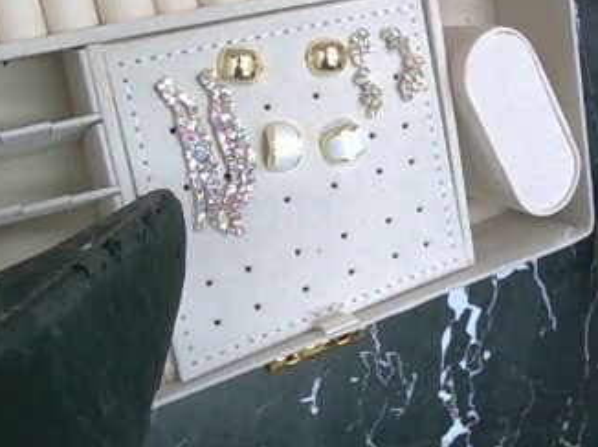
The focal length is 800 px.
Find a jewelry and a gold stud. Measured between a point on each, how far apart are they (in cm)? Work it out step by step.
Jewelry: at (411, 65), depth ≈ 25.6 cm
Gold stud: at (239, 66), depth ≈ 22.6 cm
Difference in the image plane ≈ 4.9 cm
Depth difference = 25.6 - 22.6 = 3.0 cm
Straight-line distance = √(difference in the image plane² + depth difference²) = √(4.9² + 3.0²) = 5.7 cm
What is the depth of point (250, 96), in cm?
23.0
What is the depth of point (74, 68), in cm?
21.3
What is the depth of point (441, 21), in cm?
28.3
